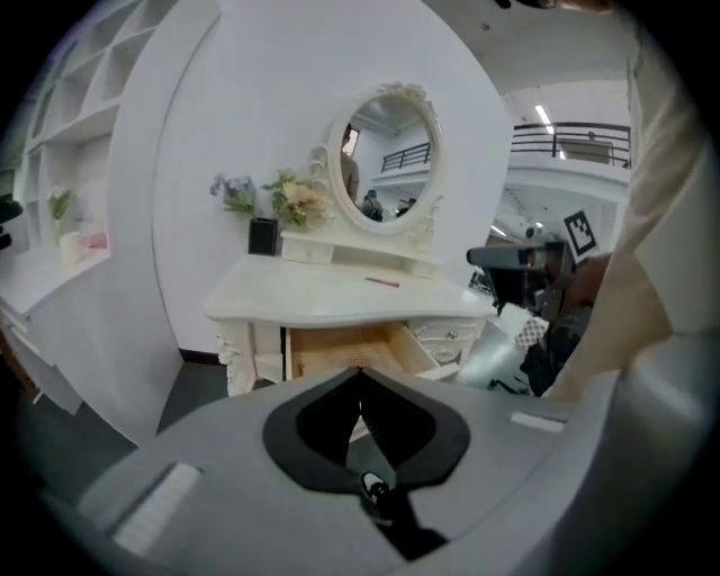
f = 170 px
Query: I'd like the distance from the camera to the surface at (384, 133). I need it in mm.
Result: roughly 623mm
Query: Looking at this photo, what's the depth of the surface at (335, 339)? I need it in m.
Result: roughly 0.470m
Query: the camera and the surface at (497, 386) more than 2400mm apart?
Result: no
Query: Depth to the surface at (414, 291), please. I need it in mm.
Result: roughly 589mm
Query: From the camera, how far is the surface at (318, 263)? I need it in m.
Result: roughly 0.616m
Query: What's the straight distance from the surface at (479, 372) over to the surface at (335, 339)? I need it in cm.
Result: roughly 162.5cm
